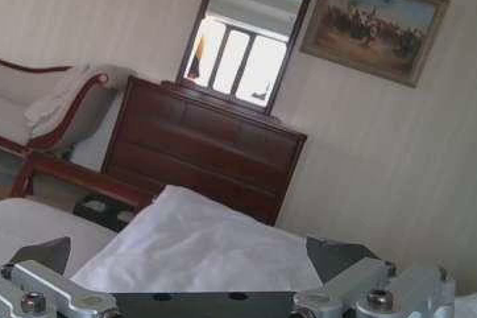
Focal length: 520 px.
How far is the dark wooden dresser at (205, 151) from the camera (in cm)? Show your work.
Physical size ≈ 113.1 cm
Edge pixels: (116, 122), (289, 180)
Size in pixels = √((289 − 116)² + (180 − 122)²) = 182 px
Depth = focal length × physical size ÷ size in pixels = 520 × 113.1 ÷ 182 = 323.1 cm
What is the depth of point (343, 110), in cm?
355.4
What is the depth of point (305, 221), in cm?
364.7
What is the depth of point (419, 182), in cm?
351.1
